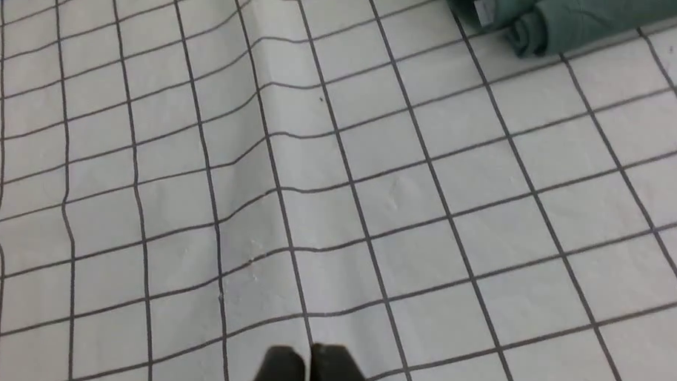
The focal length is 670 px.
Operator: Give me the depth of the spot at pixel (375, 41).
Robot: 0.458m
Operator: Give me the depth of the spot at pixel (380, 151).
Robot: 0.415m
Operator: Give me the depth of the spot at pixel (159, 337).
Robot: 0.375m
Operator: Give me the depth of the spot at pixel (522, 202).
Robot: 0.387m
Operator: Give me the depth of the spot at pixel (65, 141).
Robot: 0.457m
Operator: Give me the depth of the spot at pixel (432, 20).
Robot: 0.459m
